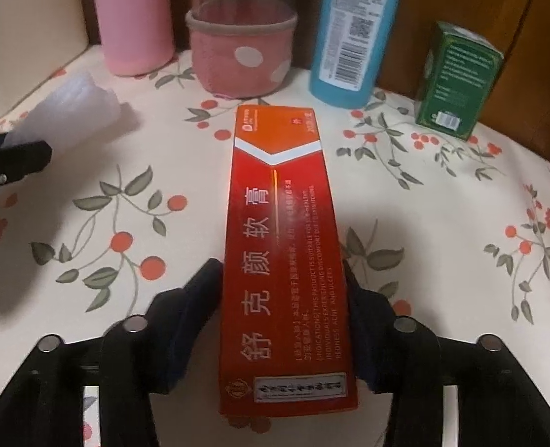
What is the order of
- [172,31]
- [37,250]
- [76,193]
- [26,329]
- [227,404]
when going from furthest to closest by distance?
[172,31] > [76,193] > [37,250] > [26,329] > [227,404]

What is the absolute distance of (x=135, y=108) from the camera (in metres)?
0.184

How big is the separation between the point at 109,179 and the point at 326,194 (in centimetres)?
11.7

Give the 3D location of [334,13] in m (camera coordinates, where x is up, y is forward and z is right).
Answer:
(0.126, 0.149, 0.037)

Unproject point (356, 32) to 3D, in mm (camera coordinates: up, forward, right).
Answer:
(115, 154, 51)

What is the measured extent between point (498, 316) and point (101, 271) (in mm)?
198

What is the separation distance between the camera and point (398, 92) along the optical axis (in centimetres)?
21.8

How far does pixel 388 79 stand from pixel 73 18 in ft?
0.992

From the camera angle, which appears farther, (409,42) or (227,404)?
(409,42)

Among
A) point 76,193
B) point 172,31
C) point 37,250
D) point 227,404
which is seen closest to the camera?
point 227,404

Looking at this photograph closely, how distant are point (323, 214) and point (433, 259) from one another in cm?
7.4

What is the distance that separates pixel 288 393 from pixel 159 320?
41 millimetres

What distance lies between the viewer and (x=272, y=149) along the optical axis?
126 mm

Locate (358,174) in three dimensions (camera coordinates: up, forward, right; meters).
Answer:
(0.027, 0.167, 0.048)

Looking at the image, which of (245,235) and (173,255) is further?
(173,255)

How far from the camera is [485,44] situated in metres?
0.137

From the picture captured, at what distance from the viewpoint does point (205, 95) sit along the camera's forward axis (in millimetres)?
197

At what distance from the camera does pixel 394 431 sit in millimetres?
45

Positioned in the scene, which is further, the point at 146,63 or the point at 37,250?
the point at 146,63

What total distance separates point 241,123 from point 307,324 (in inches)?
3.68

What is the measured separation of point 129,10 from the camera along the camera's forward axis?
0.163m

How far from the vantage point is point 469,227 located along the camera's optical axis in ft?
0.502

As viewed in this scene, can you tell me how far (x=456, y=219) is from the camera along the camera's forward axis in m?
0.156
